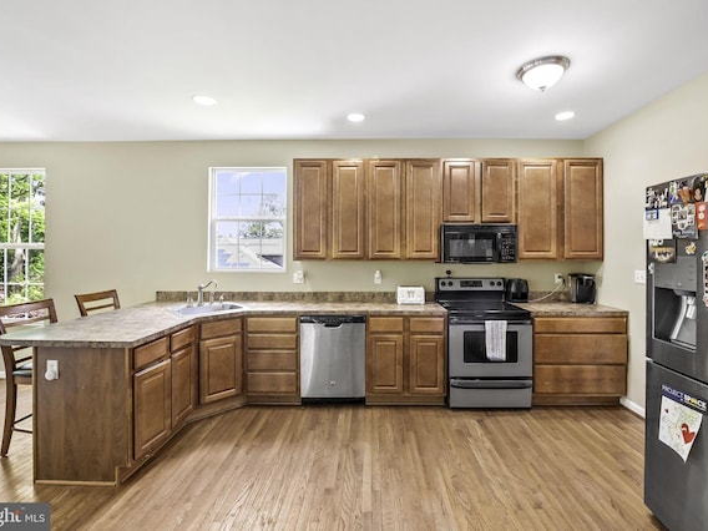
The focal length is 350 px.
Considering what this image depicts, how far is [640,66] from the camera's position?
231 cm

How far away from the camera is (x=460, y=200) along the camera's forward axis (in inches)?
138

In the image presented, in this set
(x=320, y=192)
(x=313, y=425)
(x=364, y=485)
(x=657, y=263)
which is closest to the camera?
(x=657, y=263)

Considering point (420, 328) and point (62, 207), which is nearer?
point (420, 328)

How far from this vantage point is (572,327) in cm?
315

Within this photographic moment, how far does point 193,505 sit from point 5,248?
3.99 meters

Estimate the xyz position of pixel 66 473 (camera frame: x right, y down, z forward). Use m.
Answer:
(-1.72, 1.24, 2.17)

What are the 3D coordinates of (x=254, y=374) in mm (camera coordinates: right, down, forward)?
(-904, 998, 3266)

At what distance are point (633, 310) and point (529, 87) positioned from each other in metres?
2.13

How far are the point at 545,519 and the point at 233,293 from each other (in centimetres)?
327

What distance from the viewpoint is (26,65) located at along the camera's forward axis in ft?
7.98

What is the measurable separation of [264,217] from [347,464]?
2.64 metres

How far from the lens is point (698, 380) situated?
1500 millimetres

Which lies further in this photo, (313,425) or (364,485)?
(313,425)

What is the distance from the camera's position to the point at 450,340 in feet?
10.4

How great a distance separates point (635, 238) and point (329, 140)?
10.1 ft

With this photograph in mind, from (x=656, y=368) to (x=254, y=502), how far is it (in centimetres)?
224

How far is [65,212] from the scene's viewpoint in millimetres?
3991

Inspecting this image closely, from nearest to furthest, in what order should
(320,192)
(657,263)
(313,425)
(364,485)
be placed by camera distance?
(657,263)
(364,485)
(313,425)
(320,192)

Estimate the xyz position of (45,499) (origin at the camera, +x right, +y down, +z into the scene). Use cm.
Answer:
(-174, 132, 204)

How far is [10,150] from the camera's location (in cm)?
402

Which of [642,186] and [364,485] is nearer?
[364,485]

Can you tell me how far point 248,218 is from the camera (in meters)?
3.96
